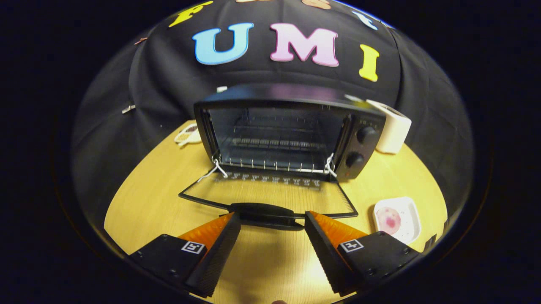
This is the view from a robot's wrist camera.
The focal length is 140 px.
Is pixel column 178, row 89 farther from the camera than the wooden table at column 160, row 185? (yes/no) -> Yes.
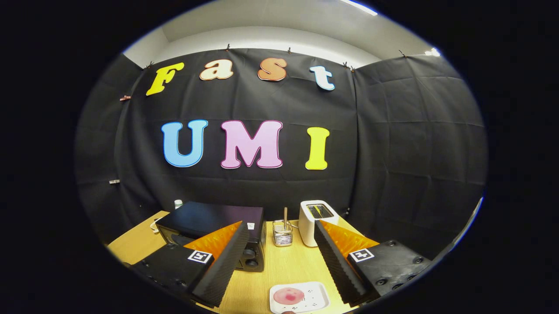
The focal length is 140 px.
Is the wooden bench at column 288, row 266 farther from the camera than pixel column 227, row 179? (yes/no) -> No.
